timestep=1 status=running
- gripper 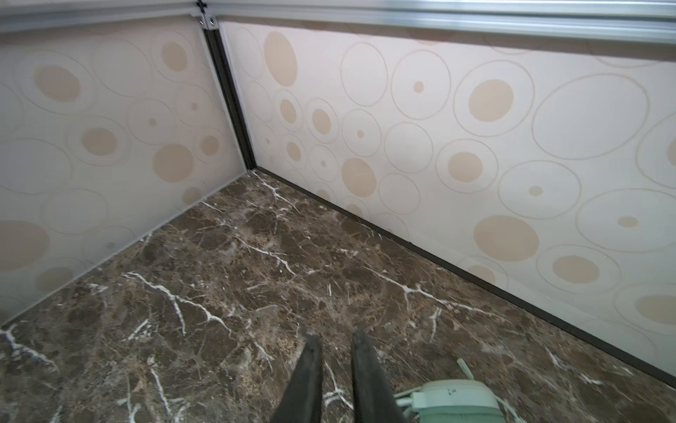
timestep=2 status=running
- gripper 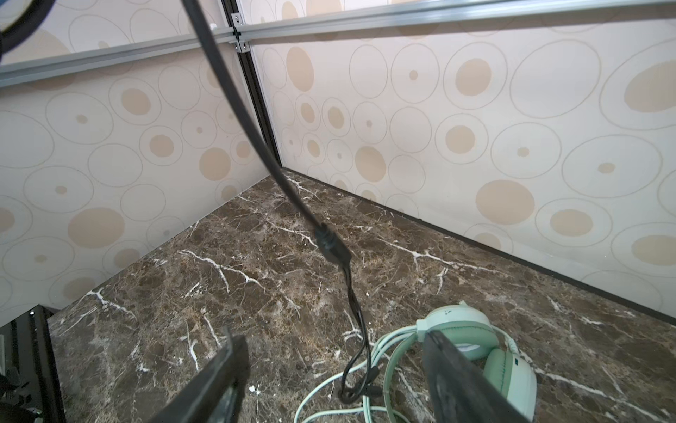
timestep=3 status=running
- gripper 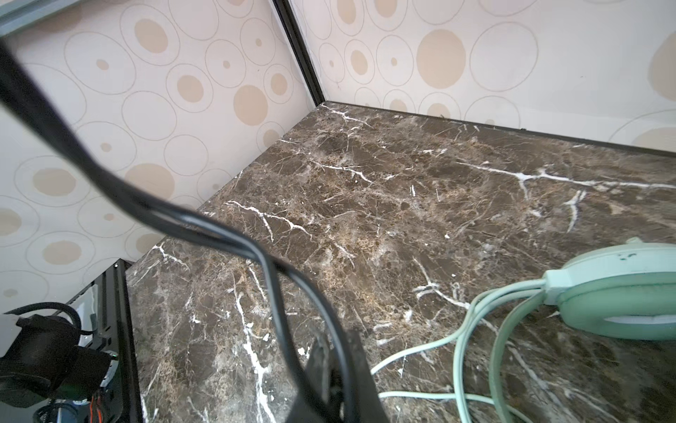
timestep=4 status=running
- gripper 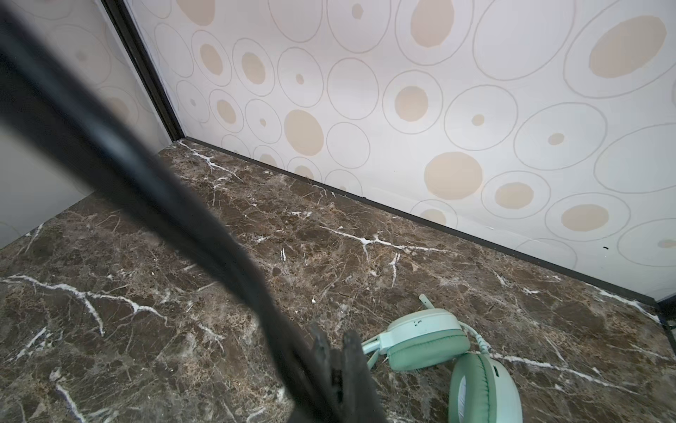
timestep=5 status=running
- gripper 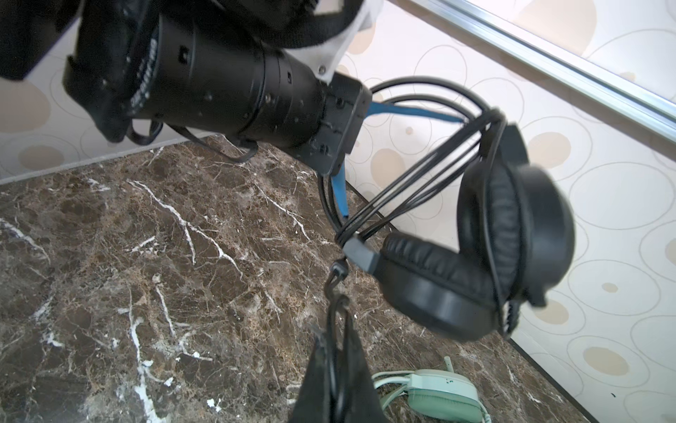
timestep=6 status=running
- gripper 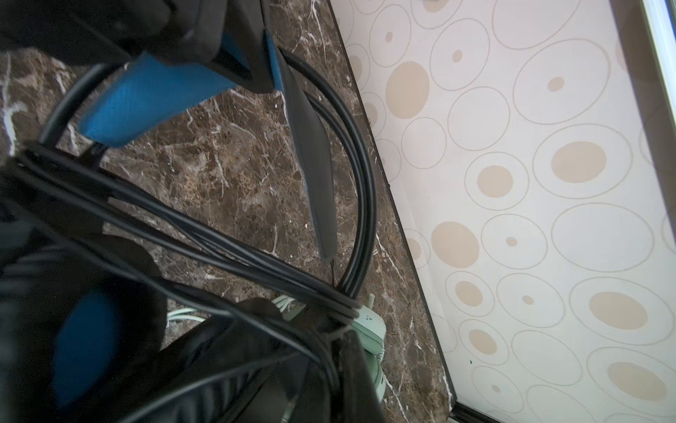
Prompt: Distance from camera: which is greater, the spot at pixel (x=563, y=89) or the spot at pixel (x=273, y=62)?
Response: spot at pixel (x=563, y=89)

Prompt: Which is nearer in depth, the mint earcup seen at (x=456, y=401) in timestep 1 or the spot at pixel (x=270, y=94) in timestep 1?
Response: mint earcup seen at (x=456, y=401) in timestep 1

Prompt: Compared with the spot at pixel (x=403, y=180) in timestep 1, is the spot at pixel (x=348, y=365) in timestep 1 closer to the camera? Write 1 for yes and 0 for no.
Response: 1

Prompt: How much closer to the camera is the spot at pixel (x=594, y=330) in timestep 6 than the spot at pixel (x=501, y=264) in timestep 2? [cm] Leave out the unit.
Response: 11.6

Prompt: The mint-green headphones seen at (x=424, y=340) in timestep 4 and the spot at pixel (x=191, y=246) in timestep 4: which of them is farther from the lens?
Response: mint-green headphones seen at (x=424, y=340) in timestep 4

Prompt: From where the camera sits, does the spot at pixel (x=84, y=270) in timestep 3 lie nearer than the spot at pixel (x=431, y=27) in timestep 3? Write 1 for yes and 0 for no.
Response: 0

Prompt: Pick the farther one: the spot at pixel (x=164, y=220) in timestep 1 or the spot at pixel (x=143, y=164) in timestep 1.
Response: spot at pixel (x=164, y=220) in timestep 1

